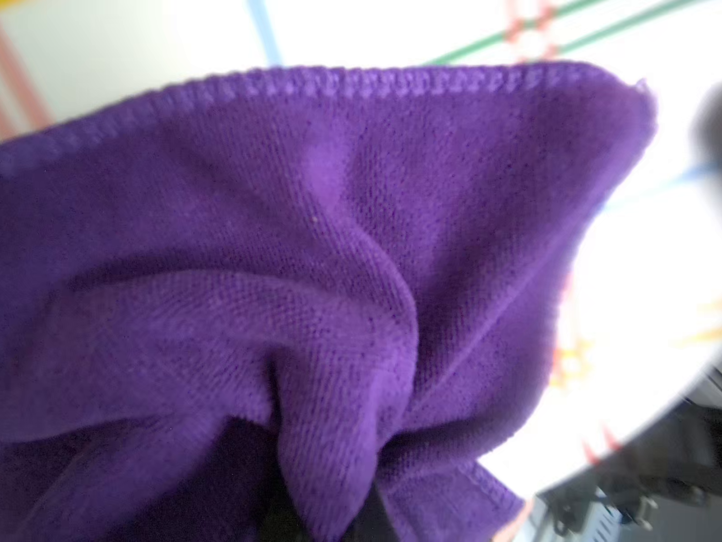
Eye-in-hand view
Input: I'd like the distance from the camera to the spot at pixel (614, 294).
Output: Around 4.0 inches
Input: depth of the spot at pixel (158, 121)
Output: Around 2.2 inches
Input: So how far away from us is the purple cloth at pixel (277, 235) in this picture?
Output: Around 2.5 inches
